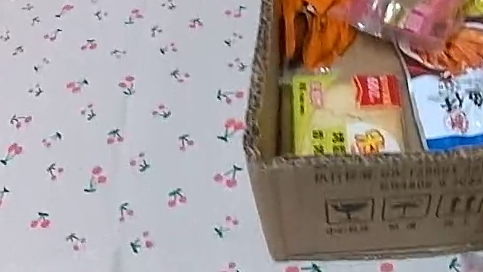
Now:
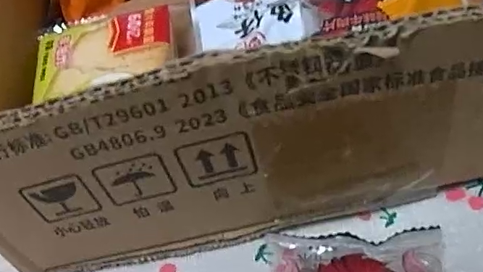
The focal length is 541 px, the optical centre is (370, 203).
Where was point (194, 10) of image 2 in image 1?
[410, 81]
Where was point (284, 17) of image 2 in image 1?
[478, 102]
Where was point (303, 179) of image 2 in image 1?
out of view
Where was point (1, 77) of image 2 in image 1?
[273, 106]
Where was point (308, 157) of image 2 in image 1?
out of view
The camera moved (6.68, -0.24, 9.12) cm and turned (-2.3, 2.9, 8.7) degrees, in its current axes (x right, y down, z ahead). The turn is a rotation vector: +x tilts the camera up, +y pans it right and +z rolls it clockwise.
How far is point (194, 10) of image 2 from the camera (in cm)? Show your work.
Match in image 1: (410, 81)
Lens distortion: too large to triangulate
Depth ≈ 20.0 cm
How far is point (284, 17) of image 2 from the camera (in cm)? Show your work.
Match in image 1: (478, 102)
Lens distortion: too large to triangulate
Depth ≈ 19.4 cm
